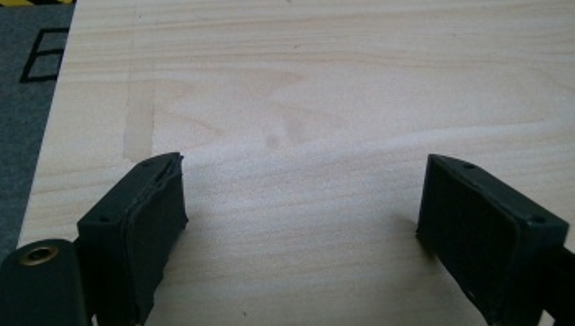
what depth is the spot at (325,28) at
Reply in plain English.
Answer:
It's about 147 mm away.
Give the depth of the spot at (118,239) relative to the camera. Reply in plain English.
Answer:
61 mm from the camera.
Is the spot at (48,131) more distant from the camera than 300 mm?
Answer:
No.
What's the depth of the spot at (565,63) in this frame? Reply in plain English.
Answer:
143 mm, roughly.
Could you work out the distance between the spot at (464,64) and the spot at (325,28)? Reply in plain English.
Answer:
I get 56 mm.
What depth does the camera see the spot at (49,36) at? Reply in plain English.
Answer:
It's about 1008 mm away.
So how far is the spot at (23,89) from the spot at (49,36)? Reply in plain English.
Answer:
Straight line: 197 mm.
